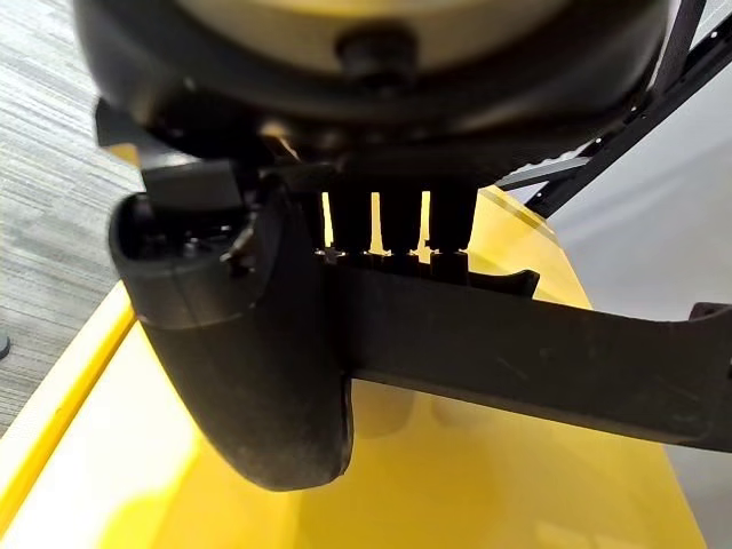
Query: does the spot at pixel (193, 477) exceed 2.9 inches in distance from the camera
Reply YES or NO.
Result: YES
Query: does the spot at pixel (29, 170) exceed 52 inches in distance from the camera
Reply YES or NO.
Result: NO
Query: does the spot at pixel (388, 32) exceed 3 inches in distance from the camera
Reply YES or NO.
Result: NO
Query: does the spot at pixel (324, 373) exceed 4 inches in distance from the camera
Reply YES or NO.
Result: NO
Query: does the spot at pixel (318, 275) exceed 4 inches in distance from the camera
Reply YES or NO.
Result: NO
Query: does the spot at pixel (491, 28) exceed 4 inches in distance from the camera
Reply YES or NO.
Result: NO
